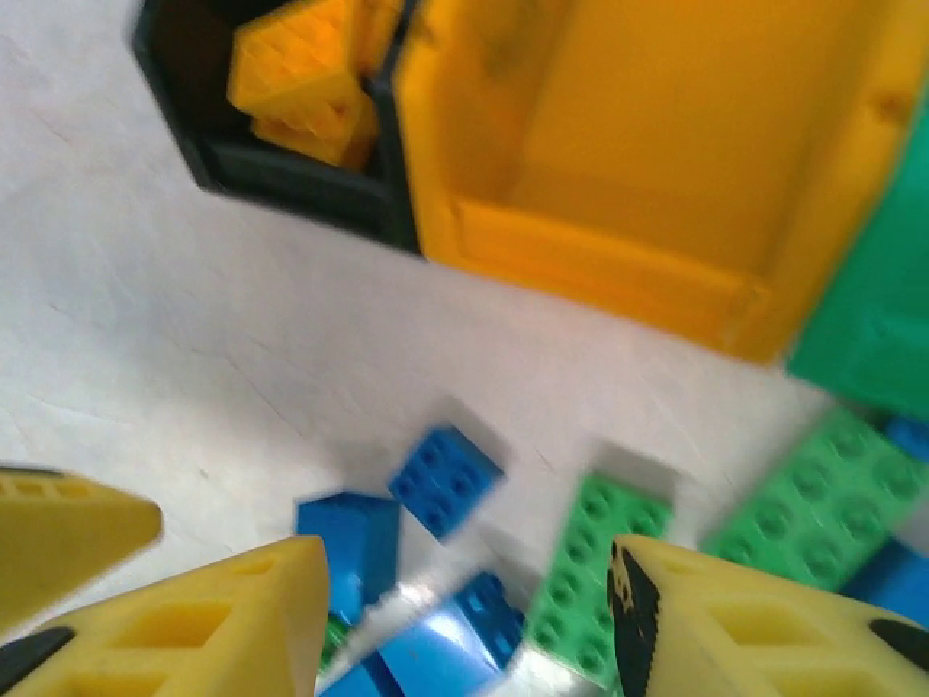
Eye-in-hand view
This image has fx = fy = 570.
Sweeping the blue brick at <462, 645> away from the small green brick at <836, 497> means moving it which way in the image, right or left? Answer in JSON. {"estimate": "left"}
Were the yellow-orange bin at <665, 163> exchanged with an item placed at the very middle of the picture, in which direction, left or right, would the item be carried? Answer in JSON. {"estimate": "right"}
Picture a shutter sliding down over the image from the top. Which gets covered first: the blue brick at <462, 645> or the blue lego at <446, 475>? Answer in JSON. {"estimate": "the blue lego"}
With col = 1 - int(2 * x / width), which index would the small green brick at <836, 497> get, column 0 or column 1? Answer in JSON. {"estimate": "column 0"}
